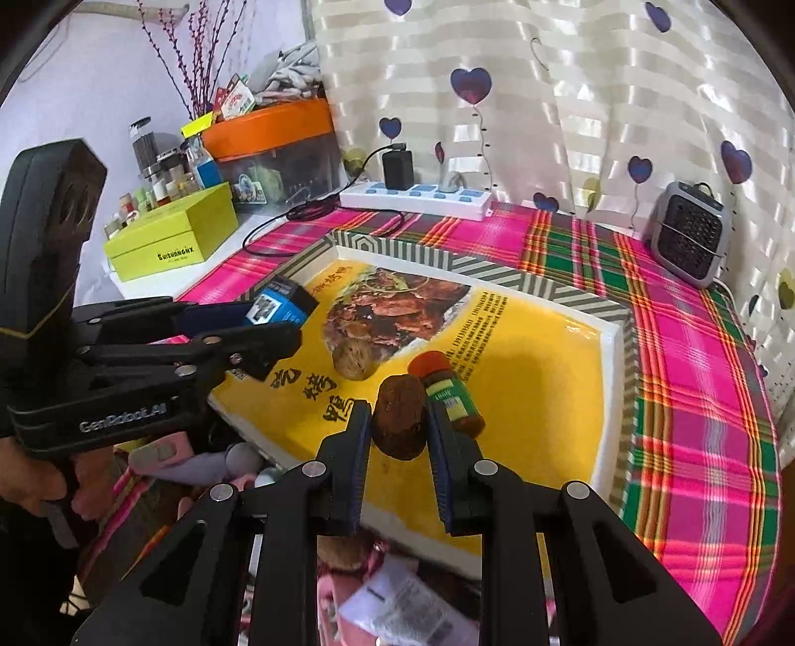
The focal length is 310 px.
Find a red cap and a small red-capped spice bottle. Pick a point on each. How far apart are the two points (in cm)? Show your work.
Red cap: at (432, 362), depth ≈ 18.4 cm
Small red-capped spice bottle: at (442, 384), depth ≈ 16.8 cm
Difference in the image plane ≈ 1.2 cm
Depth difference = 18.4 - 16.8 = 1.6 cm
Distance = √(difference in the image plane² + depth difference²) = √(1.2² + 1.6²) = 2.0 cm
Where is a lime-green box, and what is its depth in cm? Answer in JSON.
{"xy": [183, 232], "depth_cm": 38.5}
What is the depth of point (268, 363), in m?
0.141
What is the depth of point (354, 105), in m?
0.443
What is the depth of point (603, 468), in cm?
14.3
